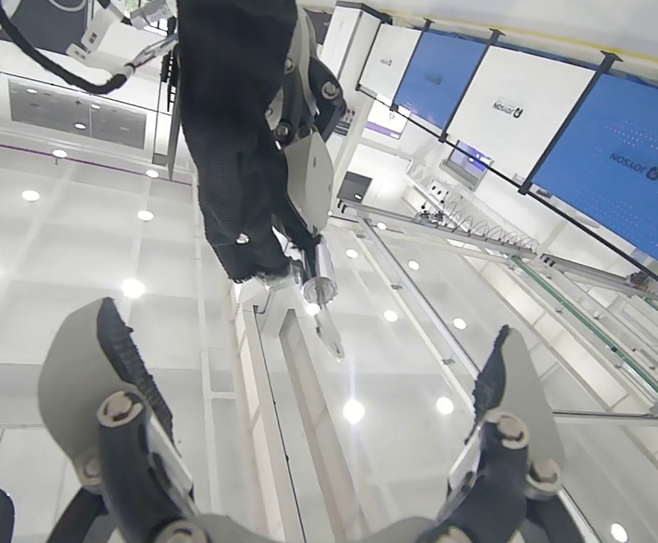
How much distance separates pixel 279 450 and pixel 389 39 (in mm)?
5757

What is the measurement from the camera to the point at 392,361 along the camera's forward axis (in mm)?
5302

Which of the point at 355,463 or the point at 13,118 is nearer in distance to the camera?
the point at 355,463

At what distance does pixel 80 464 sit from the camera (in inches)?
2.67

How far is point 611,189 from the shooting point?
8.710ft

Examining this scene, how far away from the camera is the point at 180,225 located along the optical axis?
22.619ft

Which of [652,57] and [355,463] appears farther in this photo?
[355,463]

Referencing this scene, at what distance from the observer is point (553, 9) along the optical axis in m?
2.528

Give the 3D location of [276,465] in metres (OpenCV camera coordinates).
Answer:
(-0.665, 2.447, 4.251)

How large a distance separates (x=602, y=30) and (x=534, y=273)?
5.209 meters

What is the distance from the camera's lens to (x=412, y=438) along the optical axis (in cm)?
441.8

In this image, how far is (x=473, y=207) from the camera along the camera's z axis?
22.491 feet

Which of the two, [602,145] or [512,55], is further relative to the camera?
[512,55]

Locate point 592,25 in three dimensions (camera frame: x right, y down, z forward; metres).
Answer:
(1.739, -1.625, 2.433)

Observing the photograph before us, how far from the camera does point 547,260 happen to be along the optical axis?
6.761 metres

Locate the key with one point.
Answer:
(330, 336)

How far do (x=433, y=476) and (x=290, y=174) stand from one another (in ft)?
15.831

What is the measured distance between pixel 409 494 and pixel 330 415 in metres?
1.336
